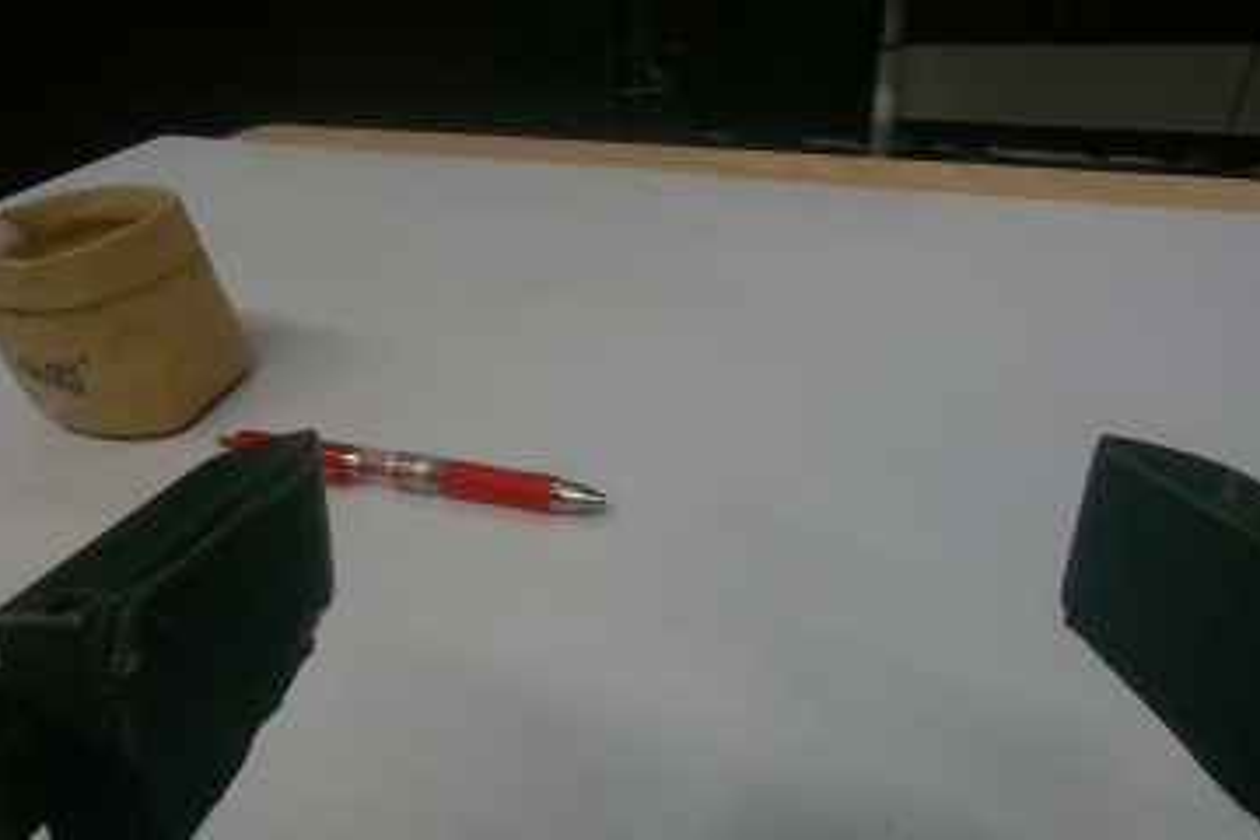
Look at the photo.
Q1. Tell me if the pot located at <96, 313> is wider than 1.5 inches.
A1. Yes

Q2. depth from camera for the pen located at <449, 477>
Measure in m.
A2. Approx. 0.24 meters

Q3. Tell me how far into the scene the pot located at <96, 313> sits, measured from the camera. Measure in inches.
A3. Approx. 10 inches

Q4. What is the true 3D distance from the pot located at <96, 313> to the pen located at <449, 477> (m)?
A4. Approx. 0.14 meters

